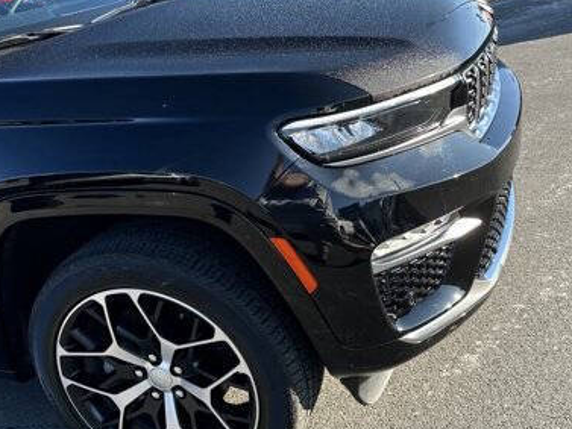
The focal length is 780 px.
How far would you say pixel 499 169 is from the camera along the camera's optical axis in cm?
241

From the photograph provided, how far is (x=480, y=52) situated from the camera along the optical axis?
2.57 meters

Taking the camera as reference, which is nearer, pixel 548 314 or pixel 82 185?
pixel 82 185

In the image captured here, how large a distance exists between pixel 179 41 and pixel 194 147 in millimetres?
567

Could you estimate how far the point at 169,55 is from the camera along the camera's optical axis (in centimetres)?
234

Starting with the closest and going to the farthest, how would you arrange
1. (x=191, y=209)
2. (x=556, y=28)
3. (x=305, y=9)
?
(x=191, y=209)
(x=305, y=9)
(x=556, y=28)

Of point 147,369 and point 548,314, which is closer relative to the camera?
point 147,369

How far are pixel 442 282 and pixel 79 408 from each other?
123cm

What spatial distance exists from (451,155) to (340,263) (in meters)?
0.48

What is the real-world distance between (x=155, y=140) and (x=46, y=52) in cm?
71

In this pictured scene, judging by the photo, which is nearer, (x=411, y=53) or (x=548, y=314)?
(x=411, y=53)

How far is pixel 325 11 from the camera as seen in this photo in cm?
269

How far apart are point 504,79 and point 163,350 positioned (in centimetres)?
166

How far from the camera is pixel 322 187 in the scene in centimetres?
203

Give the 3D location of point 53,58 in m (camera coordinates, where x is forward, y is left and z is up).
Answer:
(2.47, 0.73, 0.49)

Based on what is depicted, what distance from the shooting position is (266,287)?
2.22 metres

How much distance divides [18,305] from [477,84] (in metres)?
1.66

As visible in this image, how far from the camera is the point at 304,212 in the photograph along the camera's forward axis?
2.03m

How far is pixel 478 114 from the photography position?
2.52 m

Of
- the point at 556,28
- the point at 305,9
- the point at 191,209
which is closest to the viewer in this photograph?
the point at 191,209

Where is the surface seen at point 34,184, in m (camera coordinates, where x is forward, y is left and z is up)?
(2.21, 0.71, 0.09)

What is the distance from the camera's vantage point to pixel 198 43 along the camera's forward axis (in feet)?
7.99

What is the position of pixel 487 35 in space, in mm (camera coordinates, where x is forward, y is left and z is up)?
(2746, -720, 639)
